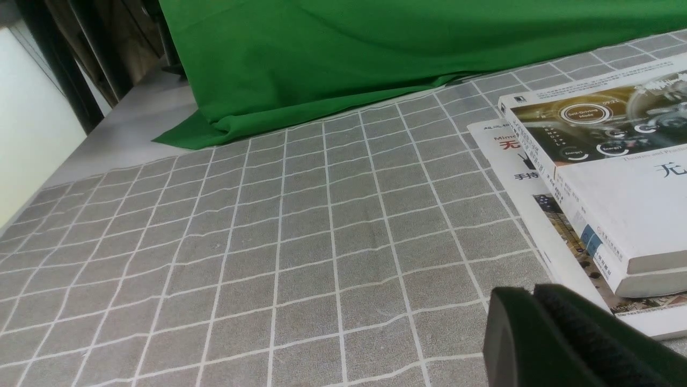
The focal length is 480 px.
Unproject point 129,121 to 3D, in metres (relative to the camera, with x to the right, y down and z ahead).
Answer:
(-0.361, -0.130, 0.813)

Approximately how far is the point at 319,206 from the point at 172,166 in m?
0.259

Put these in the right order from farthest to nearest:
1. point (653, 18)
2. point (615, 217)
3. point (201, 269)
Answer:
point (653, 18) > point (201, 269) > point (615, 217)

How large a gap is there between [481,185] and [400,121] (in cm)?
18.2

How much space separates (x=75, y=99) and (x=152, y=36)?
256 mm

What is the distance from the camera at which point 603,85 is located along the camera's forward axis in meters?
0.424

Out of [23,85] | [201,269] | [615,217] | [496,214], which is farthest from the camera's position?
[23,85]

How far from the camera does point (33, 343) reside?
0.385 metres

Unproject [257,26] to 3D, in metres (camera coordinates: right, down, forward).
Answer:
(-0.110, -0.217, 0.608)

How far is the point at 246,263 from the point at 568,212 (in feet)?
0.824

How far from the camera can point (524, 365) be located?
0.294 ft

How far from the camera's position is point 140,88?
3.204 ft

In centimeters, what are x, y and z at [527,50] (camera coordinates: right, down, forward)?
(23.2, -19.0, 62.2)

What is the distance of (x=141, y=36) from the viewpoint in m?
1.058

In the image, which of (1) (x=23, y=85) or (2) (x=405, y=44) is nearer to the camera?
(2) (x=405, y=44)

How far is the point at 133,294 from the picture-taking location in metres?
0.409

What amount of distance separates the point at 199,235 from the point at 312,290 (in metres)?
0.161

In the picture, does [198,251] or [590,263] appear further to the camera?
[198,251]

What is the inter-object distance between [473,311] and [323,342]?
0.319 ft

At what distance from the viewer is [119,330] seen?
37.4 cm

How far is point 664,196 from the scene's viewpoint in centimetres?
29.3

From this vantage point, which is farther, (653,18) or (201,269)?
(653,18)

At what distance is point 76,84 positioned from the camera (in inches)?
35.11
